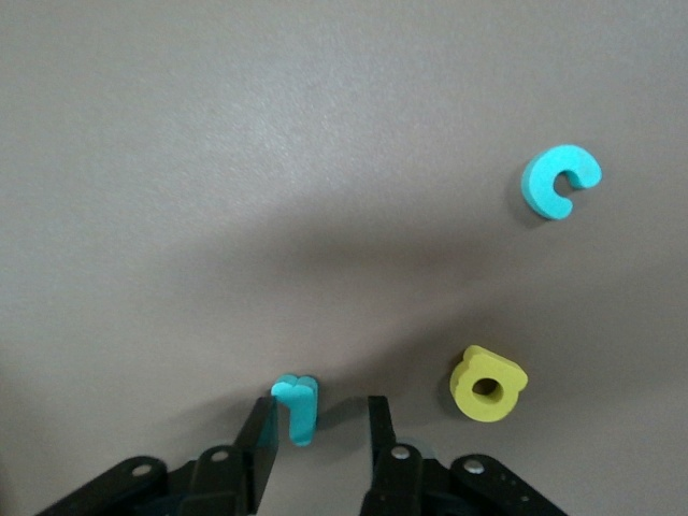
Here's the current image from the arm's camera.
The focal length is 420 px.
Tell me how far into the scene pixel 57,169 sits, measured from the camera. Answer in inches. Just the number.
5.9

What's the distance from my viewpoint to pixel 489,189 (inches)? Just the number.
5.9

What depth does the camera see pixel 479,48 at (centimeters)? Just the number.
14.3

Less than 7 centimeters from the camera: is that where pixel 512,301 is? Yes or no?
no

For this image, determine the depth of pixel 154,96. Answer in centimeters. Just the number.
14.6

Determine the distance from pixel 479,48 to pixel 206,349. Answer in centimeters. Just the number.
14.8

